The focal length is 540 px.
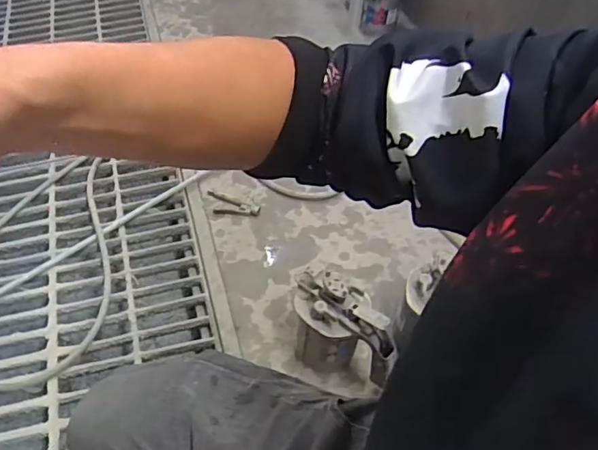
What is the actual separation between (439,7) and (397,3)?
0.415 ft

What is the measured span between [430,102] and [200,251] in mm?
846

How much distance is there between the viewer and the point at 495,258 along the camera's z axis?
265 mm

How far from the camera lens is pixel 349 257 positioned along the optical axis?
43.36 inches

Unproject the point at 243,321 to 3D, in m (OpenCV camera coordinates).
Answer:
(-0.104, 0.180, 0.989)

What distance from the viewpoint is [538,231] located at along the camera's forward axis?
25.3cm

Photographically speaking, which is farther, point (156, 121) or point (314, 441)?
point (314, 441)

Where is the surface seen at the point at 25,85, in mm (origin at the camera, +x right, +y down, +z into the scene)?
(-109, -55, 202)

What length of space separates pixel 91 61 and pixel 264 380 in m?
0.454

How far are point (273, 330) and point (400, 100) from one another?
2.417ft

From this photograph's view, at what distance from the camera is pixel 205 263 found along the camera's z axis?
1.074 m

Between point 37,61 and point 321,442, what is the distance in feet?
1.449

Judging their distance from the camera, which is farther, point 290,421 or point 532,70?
point 290,421

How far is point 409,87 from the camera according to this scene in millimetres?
303

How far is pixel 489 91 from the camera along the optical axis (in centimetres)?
27.7

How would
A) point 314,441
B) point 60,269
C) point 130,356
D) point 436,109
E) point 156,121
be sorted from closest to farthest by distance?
point 156,121 → point 436,109 → point 314,441 → point 130,356 → point 60,269

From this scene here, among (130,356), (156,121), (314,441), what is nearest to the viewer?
(156,121)

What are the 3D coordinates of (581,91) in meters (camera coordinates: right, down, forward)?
(0.125, -0.059, 0.262)

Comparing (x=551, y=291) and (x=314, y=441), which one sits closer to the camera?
(x=551, y=291)

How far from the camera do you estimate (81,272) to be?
3.443 feet

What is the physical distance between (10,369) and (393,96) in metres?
0.890

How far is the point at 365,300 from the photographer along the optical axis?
85.5 centimetres

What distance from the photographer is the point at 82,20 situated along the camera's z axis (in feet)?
5.767
